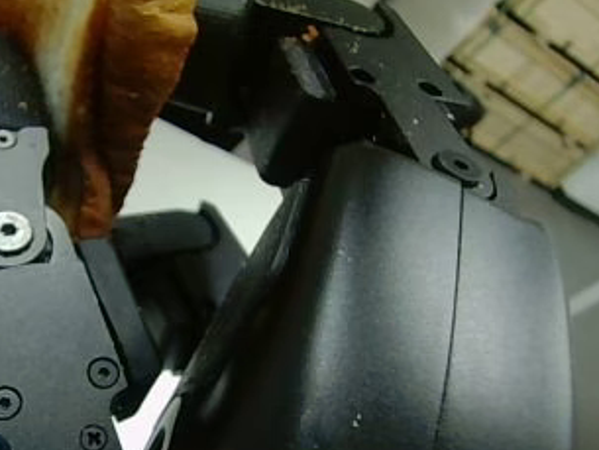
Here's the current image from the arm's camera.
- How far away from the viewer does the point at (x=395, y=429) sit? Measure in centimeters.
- It's about 5.9 centimeters away.
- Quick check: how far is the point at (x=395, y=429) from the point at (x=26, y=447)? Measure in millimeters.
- Roughly 40 millimeters in a straight line.
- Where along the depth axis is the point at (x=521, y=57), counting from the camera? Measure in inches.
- Close to 113.8 inches.
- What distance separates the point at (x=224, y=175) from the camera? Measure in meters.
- The depth is 0.488 meters.
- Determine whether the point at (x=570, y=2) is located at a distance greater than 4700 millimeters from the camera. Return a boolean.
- False
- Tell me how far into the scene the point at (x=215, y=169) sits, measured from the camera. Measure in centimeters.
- Looks like 48.6 centimeters.
